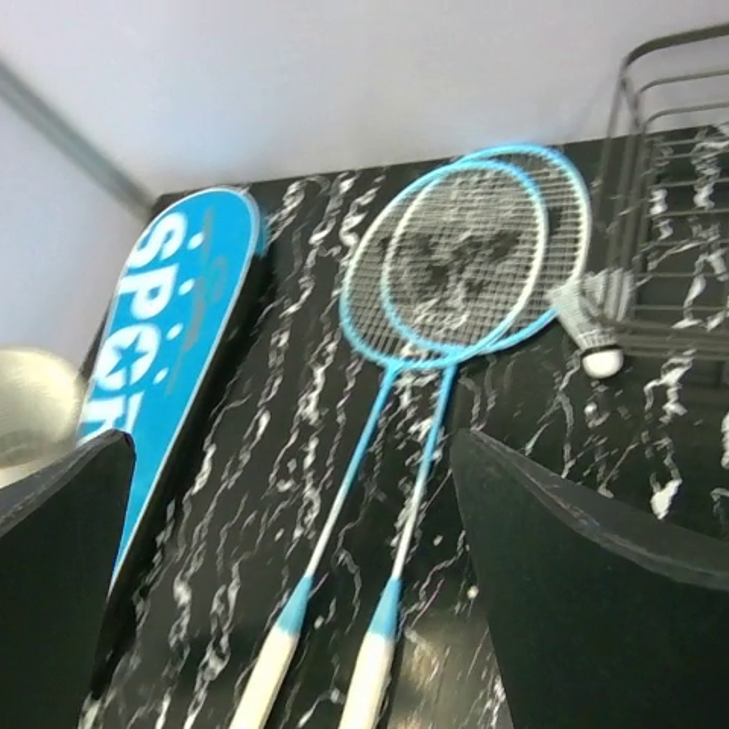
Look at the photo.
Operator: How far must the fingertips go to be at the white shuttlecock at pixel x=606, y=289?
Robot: 38.5 cm
